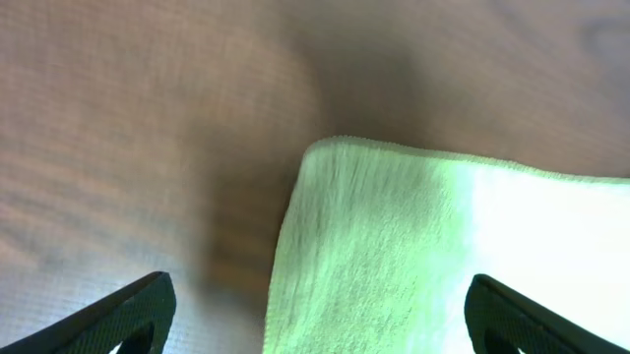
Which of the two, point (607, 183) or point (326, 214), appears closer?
point (326, 214)

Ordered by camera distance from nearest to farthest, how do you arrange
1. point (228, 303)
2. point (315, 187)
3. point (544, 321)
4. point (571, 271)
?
point (544, 321) → point (228, 303) → point (315, 187) → point (571, 271)

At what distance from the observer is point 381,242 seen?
0.598 ft

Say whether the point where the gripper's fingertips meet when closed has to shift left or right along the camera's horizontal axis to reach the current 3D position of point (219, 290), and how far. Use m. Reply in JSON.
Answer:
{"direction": "left", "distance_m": 0.048}

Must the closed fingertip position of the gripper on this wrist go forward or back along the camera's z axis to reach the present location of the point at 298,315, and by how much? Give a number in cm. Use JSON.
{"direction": "forward", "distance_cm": 6.9}

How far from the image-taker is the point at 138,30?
0.166 meters

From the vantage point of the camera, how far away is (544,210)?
0.708 ft

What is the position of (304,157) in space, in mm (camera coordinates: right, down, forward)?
(-7, -11, 179)

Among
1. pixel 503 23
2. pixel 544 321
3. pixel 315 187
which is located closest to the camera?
pixel 544 321

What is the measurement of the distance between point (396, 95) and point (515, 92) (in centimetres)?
9.6

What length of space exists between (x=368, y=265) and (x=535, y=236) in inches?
4.74

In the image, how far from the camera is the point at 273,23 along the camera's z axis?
0.611 feet

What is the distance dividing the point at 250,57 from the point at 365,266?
0.134 metres

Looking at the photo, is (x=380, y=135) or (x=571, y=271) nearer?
(x=380, y=135)

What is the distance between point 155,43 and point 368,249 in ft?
0.525

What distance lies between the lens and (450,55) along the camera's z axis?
0.708 ft

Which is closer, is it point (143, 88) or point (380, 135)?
point (143, 88)

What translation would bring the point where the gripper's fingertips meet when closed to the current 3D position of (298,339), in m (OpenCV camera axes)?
(-0.009, 0.049, 0.067)

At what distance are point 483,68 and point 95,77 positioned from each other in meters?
0.237

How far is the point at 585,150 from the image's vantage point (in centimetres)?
23.5

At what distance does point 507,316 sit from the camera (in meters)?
0.075

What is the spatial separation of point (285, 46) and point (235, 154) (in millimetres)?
71

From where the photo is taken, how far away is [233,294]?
0.520 feet

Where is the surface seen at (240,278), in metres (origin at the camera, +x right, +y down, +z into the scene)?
(-0.039, 0.051, 0.160)

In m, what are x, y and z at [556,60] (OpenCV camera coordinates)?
(0.183, -0.090, 0.242)

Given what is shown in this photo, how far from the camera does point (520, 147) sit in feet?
0.719

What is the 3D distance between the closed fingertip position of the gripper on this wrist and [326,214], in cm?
8.3
